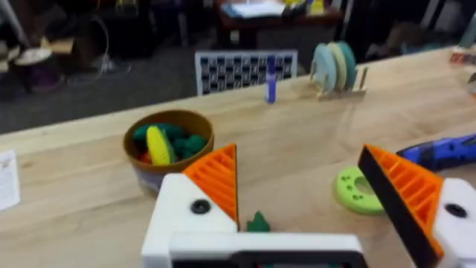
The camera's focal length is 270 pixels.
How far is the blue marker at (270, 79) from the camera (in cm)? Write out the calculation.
True span ≈ 11.3 cm
Edge pixels: (270, 55), (270, 103)
Apparent span = 103 − 55 = 48 px
Distance = focal length × true span ÷ apparent span = 270 × 11.3 ÷ 48 = 63.6 cm
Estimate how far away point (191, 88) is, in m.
2.536
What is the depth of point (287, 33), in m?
3.467
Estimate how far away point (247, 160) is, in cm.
51.3
